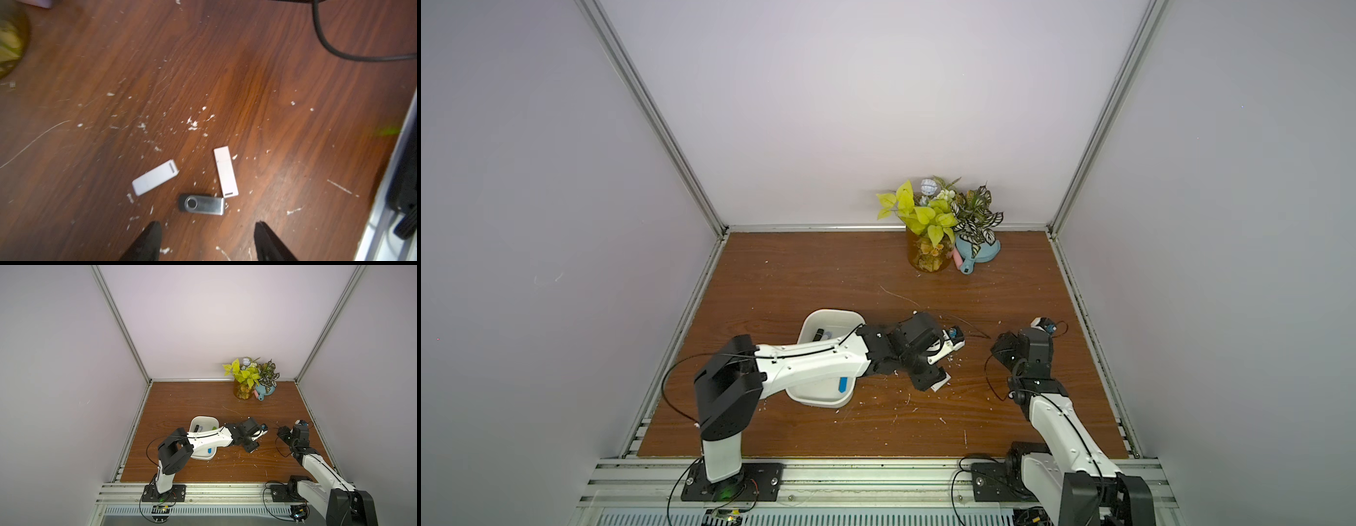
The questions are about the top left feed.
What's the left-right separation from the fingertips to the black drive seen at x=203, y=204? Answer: 0.6 centimeters left.
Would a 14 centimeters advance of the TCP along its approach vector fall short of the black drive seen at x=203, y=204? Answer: No.
